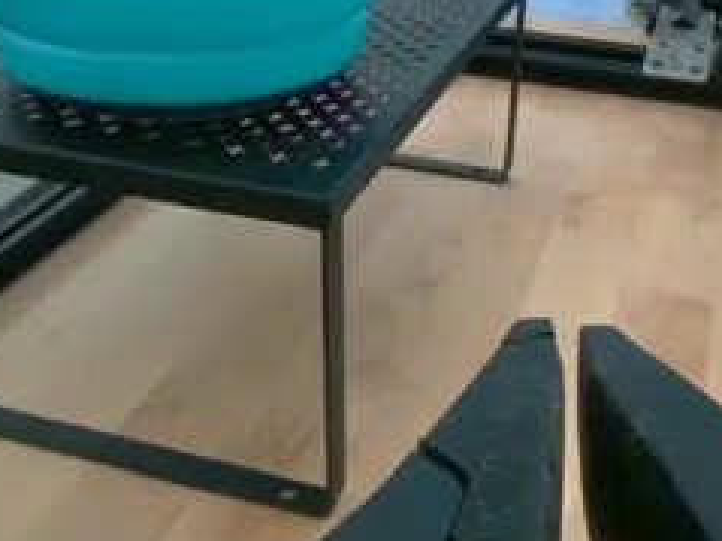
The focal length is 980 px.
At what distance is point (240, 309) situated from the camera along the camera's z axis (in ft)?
1.631

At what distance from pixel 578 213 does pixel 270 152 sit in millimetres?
294

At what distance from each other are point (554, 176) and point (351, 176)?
33.0 centimetres

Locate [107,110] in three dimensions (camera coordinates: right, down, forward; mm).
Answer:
(-90, -58, 360)

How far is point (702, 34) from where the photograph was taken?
2.619 feet

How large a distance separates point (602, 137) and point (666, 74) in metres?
0.106

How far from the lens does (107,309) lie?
498 mm

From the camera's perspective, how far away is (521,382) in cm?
8.9

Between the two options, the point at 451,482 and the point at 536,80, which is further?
the point at 536,80

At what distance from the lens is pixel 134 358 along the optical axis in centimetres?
46.4

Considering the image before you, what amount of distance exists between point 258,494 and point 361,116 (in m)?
0.148

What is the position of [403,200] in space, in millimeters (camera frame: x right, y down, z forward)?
(27, -43, 597)

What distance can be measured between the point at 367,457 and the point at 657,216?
271 mm

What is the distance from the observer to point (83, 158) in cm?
33.2

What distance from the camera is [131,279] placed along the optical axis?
20.47 inches

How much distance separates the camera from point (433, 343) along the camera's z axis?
470 mm

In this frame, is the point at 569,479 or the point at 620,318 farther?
the point at 620,318

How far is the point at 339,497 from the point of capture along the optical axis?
383 millimetres

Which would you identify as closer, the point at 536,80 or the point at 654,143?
the point at 654,143

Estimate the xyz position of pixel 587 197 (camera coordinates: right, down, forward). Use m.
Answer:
(0.142, -0.045, 0.600)

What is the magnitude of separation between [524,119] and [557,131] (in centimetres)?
2.9

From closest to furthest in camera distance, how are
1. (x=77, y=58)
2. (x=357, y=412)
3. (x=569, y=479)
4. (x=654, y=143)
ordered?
(x=77, y=58)
(x=569, y=479)
(x=357, y=412)
(x=654, y=143)

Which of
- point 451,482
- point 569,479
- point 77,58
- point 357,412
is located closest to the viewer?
point 451,482
